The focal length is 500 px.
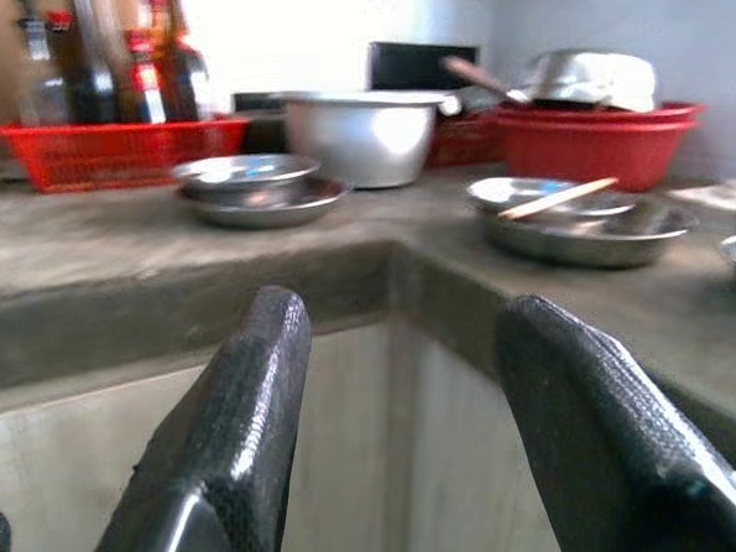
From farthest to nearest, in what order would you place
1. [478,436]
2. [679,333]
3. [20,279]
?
[478,436]
[20,279]
[679,333]

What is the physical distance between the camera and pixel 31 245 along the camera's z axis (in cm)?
45.0

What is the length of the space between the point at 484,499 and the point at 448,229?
0.869 feet

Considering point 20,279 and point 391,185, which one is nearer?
point 20,279

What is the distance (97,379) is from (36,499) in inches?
4.62

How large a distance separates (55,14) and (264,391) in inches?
32.41

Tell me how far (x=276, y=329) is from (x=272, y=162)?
0.573 metres

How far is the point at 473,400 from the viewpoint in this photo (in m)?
0.458

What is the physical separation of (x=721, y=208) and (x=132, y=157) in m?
0.763

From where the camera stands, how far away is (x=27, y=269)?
397 millimetres

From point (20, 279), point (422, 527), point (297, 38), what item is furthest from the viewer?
point (297, 38)

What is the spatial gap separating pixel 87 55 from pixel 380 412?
0.602 meters

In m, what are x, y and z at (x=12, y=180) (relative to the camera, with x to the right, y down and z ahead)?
(-0.527, -0.142, 0.728)

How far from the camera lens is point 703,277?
0.397m

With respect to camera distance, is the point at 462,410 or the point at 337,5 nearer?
the point at 462,410

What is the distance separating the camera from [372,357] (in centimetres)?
53.8

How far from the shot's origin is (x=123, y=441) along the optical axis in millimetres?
435

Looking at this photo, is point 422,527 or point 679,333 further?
point 422,527

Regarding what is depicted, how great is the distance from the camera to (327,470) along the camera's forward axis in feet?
1.871

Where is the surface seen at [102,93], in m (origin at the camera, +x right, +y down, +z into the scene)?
(-0.364, -0.250, 0.670)

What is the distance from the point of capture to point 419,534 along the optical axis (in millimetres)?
618

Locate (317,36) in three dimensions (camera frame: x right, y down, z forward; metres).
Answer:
(-0.099, -0.466, 0.961)

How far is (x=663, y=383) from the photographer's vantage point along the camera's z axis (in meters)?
0.266
